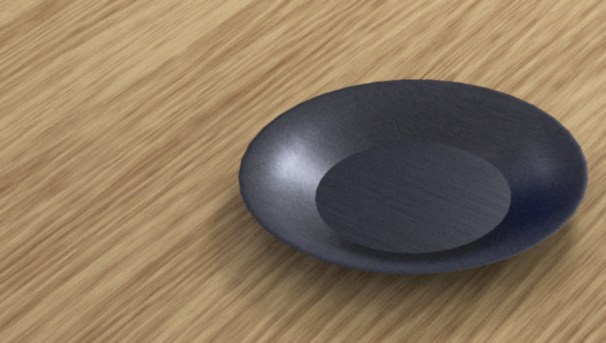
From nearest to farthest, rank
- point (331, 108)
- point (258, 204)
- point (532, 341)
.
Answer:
point (532, 341)
point (258, 204)
point (331, 108)

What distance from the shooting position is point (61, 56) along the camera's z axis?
1110 millimetres

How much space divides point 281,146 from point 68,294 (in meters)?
0.14

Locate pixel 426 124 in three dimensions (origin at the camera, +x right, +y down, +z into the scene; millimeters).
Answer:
(65, -25, 1017)

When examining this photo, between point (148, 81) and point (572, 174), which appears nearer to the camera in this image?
point (572, 174)

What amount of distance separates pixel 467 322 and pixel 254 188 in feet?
0.44

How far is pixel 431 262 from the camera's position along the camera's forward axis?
0.91 metres

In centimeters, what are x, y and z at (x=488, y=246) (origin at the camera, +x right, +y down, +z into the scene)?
(8.8, 3.6, 92.1)

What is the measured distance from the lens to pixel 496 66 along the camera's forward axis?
1080mm

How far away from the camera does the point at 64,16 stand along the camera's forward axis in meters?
1.15

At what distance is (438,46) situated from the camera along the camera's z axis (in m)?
1.10

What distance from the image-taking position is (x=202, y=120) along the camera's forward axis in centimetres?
104.6

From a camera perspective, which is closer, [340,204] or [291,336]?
[291,336]

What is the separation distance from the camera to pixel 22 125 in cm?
104.9

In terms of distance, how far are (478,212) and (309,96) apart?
14.8 cm

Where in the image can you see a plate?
(413, 176)

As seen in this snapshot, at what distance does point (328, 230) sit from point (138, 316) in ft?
0.35

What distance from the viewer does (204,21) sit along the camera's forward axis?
1.14m
